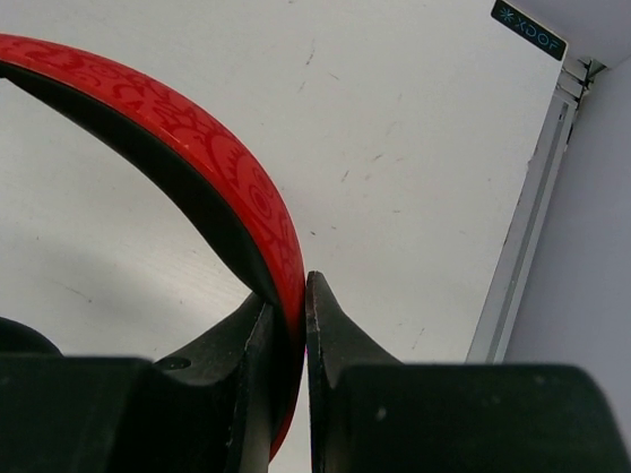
Query: Is the distance from the camera to the spot at pixel (547, 58) smaller than the distance from the camera to the headphones @ (179, 119)? (Y/N)
Result: N.
Query: Find the distance between the spot at pixel (569, 192) and the camera. Report lengths in mm. A rough figure will do.
Result: 525
Query: Distance of the spot at pixel (547, 142) from the lens? Report lengths in mm. A rough figure will do.
Result: 540
Query: Could you check if the spot at pixel (269, 194) is closer to the camera than 50 millimetres? (Y/N)
Result: N.
Query: How far is the spot at pixel (204, 16) from where the picture was taken? Report lengths in mm. A rough figure will do.
Result: 446
Query: How far away does the spot at pixel (579, 384) sit from the point where this was shot? Report lengths in mm. A rough figure will do.
Result: 34
